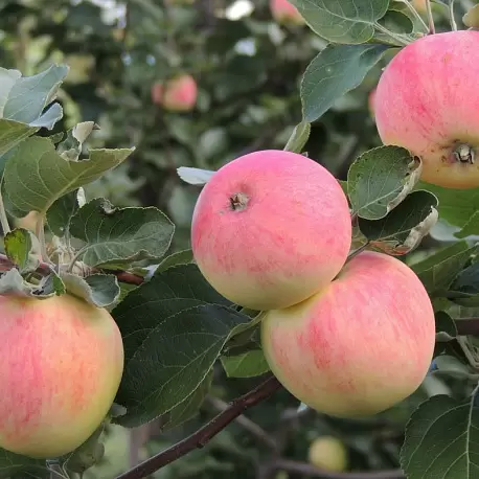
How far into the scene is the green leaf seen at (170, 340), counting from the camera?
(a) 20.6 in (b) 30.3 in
(a) 20.6 in
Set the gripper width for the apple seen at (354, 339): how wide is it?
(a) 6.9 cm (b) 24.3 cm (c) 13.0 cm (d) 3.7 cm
(a) 6.9 cm
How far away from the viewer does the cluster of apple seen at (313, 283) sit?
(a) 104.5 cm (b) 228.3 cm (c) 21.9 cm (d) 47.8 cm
(d) 47.8 cm
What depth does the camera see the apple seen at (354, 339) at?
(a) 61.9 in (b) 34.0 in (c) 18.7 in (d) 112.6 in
(c) 18.7 in
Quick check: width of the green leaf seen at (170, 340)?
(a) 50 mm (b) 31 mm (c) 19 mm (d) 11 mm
(a) 50 mm
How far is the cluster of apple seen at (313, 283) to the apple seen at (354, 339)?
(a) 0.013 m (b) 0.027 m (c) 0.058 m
(b) 0.027 m
